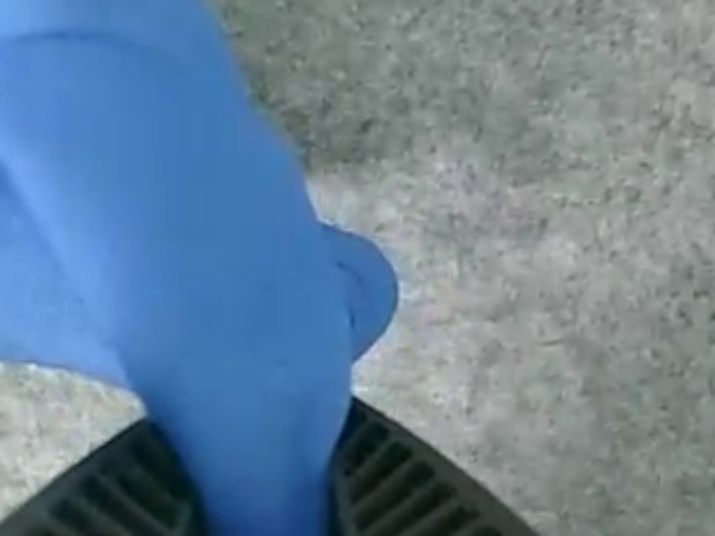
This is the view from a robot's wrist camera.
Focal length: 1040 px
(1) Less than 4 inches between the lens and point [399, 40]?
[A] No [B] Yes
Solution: [A] No
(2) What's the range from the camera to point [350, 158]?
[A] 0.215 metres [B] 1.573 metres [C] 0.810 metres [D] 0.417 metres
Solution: [A] 0.215 metres
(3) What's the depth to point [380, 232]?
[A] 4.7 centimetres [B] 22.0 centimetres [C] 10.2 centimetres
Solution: [B] 22.0 centimetres
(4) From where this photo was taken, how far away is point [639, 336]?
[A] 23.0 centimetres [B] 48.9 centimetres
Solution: [A] 23.0 centimetres
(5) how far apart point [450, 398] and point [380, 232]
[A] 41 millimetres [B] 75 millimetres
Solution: [A] 41 millimetres
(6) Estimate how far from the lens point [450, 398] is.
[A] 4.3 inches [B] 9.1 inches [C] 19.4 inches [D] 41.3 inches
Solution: [B] 9.1 inches
